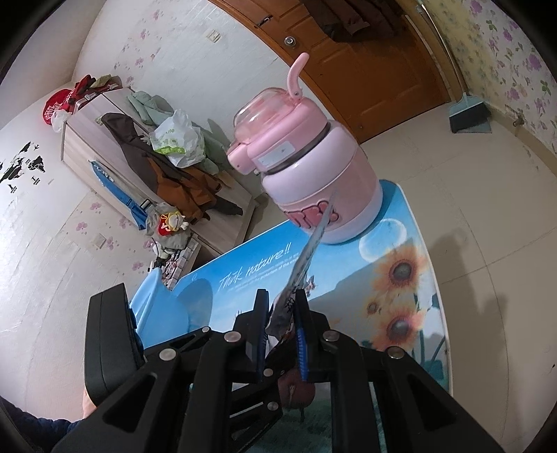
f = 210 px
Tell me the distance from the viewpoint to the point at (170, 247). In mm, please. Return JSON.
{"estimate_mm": 1244}
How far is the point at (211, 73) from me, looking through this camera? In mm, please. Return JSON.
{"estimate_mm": 1122}
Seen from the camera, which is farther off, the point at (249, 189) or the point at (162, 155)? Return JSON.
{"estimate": "point at (249, 189)"}
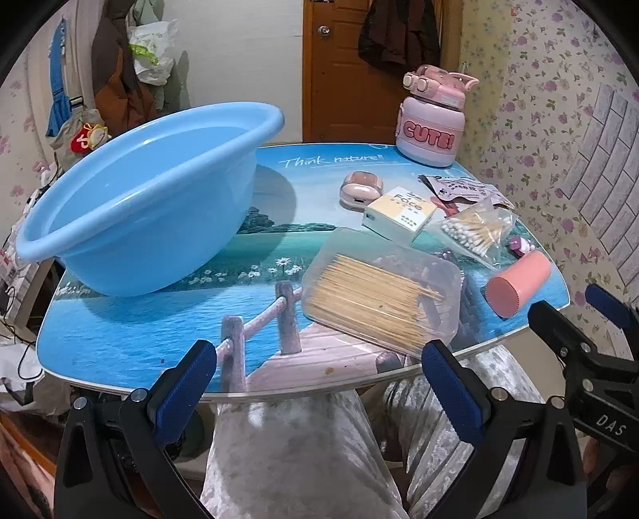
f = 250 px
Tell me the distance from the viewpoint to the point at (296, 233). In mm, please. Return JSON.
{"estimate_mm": 209}
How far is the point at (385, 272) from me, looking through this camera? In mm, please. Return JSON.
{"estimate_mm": 173}
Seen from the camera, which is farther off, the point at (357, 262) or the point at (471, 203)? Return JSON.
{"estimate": "point at (471, 203)"}
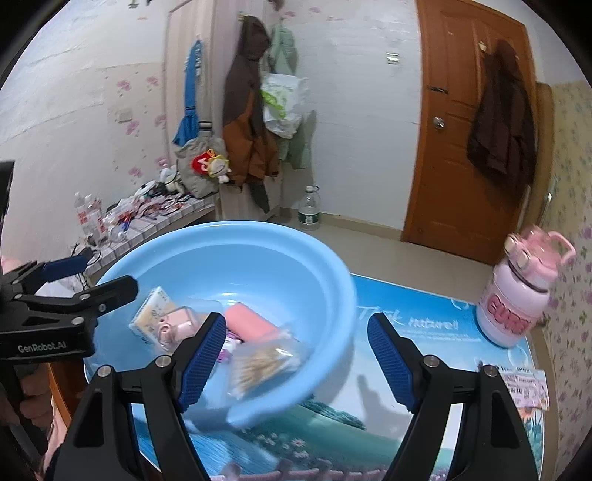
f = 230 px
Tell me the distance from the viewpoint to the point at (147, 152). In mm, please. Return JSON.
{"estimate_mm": 1031}
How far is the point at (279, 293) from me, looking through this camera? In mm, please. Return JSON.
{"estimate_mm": 273}
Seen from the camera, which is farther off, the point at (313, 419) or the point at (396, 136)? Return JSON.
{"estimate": "point at (396, 136)"}
